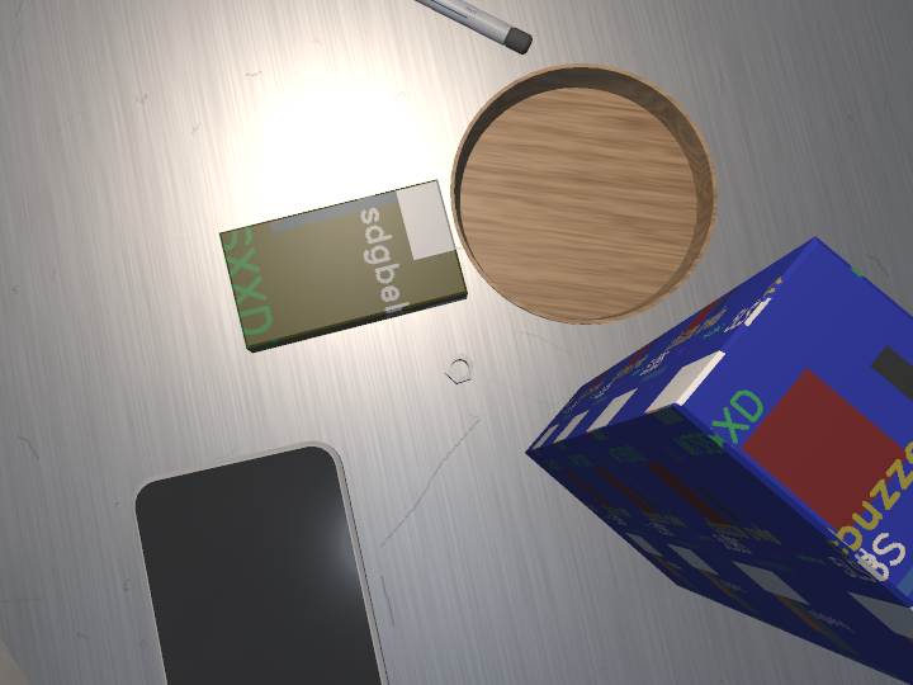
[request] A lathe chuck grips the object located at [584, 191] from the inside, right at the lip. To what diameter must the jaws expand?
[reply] 9.1 centimeters
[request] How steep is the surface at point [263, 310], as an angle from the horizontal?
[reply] 0°
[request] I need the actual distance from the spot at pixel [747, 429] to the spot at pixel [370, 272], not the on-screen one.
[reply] 24.1 centimeters
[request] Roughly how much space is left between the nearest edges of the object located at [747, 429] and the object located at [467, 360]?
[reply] 3.1 centimeters
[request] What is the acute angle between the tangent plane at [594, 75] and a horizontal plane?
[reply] 81°
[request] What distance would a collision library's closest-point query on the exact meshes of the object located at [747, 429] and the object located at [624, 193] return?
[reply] 2.0 centimeters
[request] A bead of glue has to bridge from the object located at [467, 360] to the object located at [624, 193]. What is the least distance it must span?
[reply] 2.4 centimeters
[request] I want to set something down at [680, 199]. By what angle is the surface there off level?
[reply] 0°
